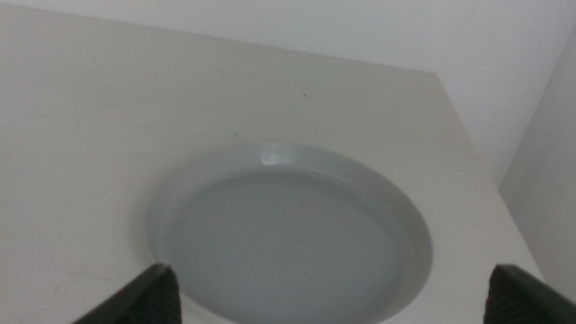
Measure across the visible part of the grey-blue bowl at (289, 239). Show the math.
True span: about 18.5 cm
Edge pixels: (145, 226), (433, 252)
Apparent span = sqrt((433 - 145)^2 + (252 - 226)^2) = 289 px
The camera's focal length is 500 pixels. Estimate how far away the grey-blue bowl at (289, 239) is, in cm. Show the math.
Depth = focal length * true span / apparent span = 500 * 18.5 / 289 = 32.0 cm
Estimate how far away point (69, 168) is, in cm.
36.9
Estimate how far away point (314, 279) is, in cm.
31.5
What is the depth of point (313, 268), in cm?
32.2
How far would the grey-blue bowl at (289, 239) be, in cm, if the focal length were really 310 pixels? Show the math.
Depth = focal length * true span / apparent span = 310 * 18.5 / 289 = 19.8 cm
